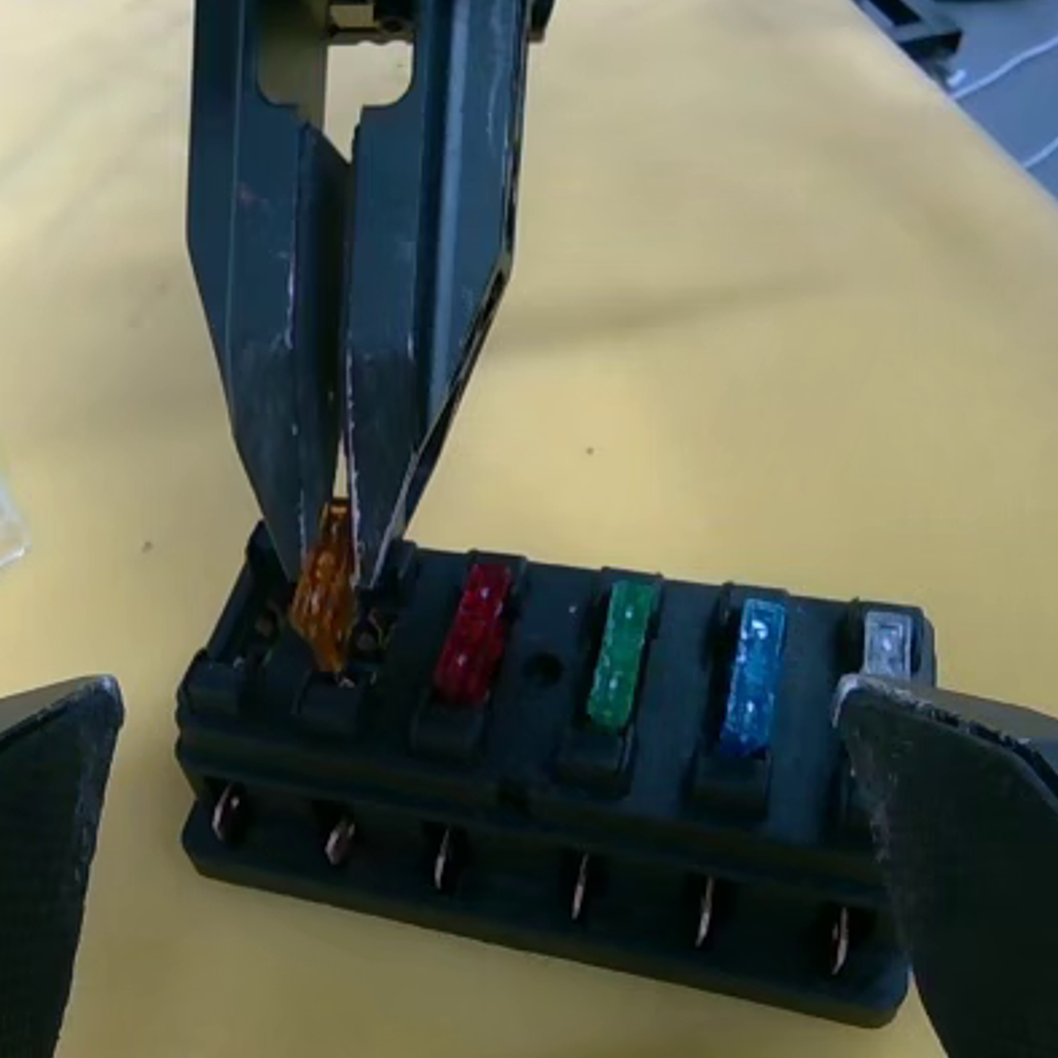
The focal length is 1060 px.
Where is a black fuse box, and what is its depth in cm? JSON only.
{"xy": [511, 823], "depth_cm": 12.9}
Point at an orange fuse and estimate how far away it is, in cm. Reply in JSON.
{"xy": [326, 608], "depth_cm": 12.5}
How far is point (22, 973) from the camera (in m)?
0.078
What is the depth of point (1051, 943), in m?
0.069
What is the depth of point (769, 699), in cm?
12.1
